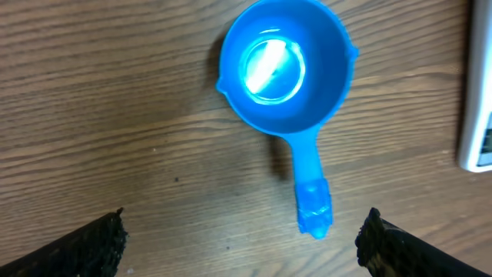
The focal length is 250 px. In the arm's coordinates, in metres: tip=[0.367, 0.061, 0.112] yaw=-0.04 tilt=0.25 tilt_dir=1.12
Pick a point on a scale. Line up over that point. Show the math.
Scale: pixel (475, 147)
Going straight down, the gripper lands at: (230, 145)
Error right in the picture ≈ 0.222 m
Error up in the picture ≈ -0.001 m
Picture right, in the arm's axes = (cos(yaw), sin(yaw)) = (cos(-0.04), sin(-0.04)) = (0.999, -0.040)
Picture up, in the arm's axes = (-sin(yaw), cos(yaw)) = (0.040, 0.999)
Move = error right × picture right + error up × picture up = 0.222 × (0.999, -0.040) + (-0.001) × (0.040, 0.999) = (0.222, -0.010) m
Goal = tip + move = (0.367, 0.061) + (0.222, -0.010) = (0.589, 0.051) m
Length of the move = √(0.222² + (-0.010)²) = 0.222 m
Already lined up (within 0.02 m)? 0.222 ≥ 0.02, so no
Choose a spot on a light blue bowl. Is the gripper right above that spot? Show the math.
Light blue bowl: pixel (289, 53)
Going straight down, the gripper lands at: (230, 145)
Error right in the picture ≈ 0.047 m
Error up in the picture ≈ 0.076 m
Picture right, in the arm's axes = (cos(yaw), sin(yaw)) = (cos(-0.04), sin(-0.04)) = (0.999, -0.040)
Picture up, in the arm's axes = (-sin(yaw), cos(yaw)) = (0.040, 0.999)
Move = error right × picture right + error up × picture up = 0.047 × (0.999, -0.040) + 0.076 × (0.040, 0.999) = (0.050, 0.074) m
Goal = tip + move = (0.367, 0.061) + (0.050, 0.074) = (0.417, 0.135) m
Length of the move = √(0.050² + 0.074²) = 0.089 m
Lined up (within 0.02 m)? 0.089 ≥ 0.02, so no
